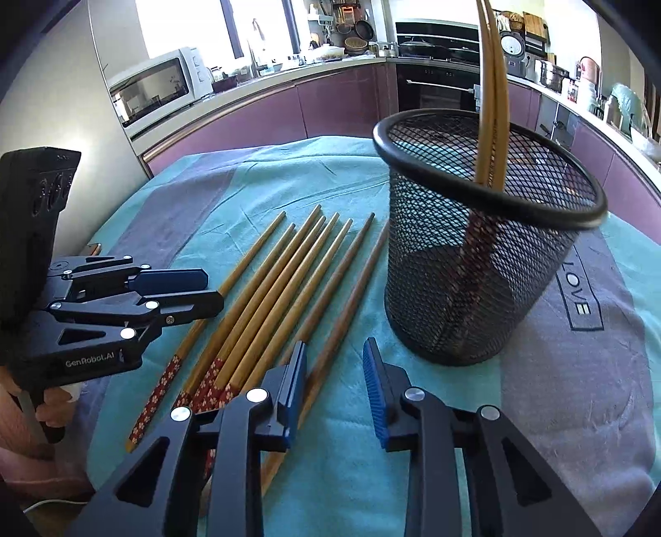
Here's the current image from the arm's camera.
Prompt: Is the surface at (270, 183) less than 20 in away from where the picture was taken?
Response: Yes

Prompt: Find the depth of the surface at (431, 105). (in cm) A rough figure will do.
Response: 169 cm

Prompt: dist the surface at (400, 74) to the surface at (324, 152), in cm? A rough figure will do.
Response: 219 cm

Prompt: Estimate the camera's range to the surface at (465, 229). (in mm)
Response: 63 mm

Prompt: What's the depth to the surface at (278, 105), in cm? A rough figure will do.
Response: 80 cm

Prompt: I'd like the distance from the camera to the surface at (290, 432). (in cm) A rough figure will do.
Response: 7 cm

